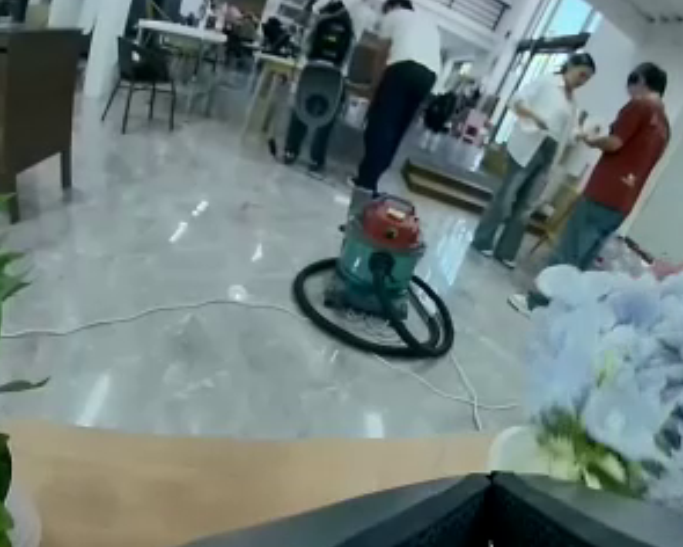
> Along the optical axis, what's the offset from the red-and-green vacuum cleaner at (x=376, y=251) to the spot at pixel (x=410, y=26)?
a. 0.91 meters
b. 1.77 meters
a
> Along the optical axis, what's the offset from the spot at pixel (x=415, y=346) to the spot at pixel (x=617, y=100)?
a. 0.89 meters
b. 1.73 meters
b
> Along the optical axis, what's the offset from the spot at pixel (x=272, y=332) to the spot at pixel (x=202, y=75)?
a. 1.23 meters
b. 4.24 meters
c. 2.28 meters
c
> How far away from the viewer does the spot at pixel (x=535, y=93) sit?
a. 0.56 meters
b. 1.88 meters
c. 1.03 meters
b
